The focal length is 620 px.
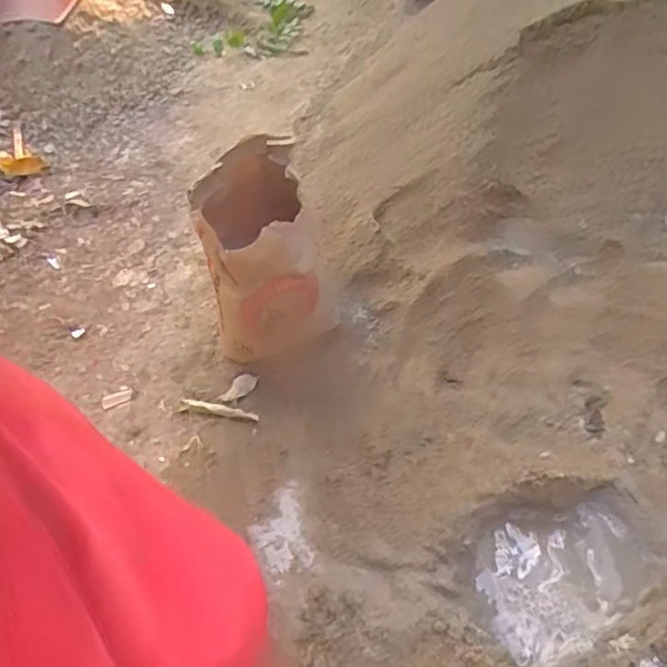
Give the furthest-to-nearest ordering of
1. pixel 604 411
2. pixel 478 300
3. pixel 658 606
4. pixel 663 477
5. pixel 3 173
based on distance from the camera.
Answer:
pixel 3 173, pixel 478 300, pixel 604 411, pixel 663 477, pixel 658 606

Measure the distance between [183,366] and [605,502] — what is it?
1177 millimetres

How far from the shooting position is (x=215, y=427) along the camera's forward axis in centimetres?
165.2

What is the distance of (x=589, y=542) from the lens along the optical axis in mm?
1385

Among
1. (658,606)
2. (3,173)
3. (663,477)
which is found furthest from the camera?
(3,173)

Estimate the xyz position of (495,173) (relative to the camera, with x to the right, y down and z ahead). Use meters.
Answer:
(0.520, -0.514, 1.983)

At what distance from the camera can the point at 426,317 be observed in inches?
74.11

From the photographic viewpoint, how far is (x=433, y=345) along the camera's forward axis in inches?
73.21

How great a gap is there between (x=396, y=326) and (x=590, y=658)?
3.329ft

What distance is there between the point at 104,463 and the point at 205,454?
1422 millimetres

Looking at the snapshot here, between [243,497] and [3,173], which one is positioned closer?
[243,497]

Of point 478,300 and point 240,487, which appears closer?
point 240,487

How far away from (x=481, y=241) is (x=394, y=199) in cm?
34.0

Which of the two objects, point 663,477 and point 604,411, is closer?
point 663,477

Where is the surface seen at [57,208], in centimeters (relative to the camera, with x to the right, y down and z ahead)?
(-99.9, -45.2, 223.1)

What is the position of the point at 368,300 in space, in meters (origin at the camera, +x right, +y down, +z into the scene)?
(0.109, -0.103, 1.946)

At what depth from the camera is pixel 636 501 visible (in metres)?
1.378

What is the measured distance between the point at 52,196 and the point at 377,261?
1249 millimetres

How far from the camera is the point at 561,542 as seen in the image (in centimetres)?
138.4

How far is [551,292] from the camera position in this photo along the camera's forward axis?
1.876m

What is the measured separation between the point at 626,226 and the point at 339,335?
0.951 m

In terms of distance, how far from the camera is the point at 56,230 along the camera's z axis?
2.210m

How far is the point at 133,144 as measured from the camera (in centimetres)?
255.9
